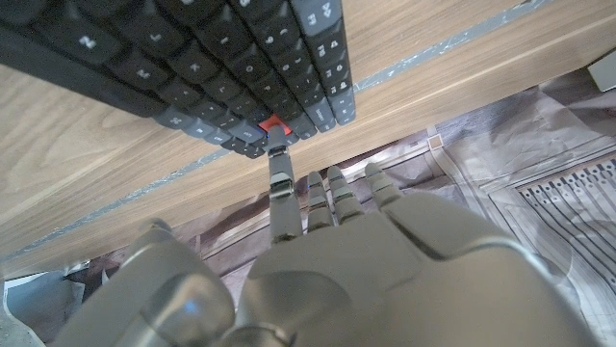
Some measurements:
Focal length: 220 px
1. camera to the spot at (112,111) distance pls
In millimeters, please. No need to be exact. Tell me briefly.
The spot at (112,111) sits about 130 millimeters away.
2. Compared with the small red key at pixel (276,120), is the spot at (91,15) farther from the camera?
nope
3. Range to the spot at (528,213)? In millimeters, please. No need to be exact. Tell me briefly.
359 millimeters from the camera.
